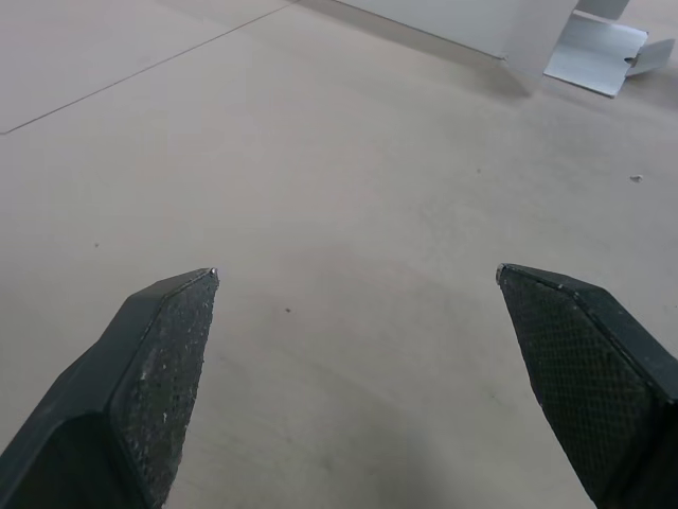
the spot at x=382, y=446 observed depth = 11.9 cm
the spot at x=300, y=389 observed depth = 12.7 cm
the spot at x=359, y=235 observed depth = 17.6 cm
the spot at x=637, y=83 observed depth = 31.5 cm
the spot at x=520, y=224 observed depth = 19.4 cm
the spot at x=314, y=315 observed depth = 14.6 cm
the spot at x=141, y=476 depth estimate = 6.0 cm
